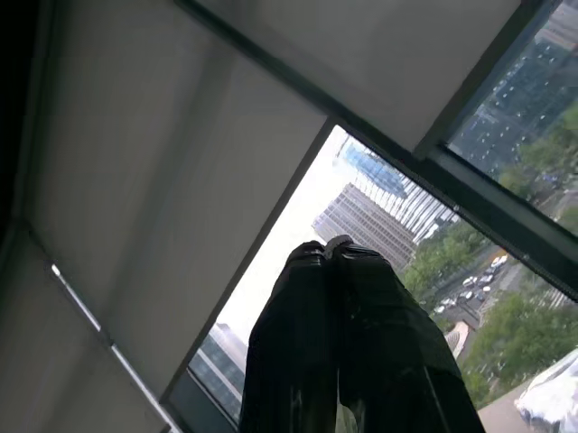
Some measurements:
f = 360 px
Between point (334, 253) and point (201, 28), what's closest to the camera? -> Point (334, 253)
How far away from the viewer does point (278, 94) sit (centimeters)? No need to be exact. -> 82 cm
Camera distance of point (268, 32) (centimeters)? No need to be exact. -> 81 cm
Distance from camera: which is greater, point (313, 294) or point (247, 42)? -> Point (247, 42)
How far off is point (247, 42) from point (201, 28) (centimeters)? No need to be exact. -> 13 cm
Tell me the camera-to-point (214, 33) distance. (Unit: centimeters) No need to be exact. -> 85 cm
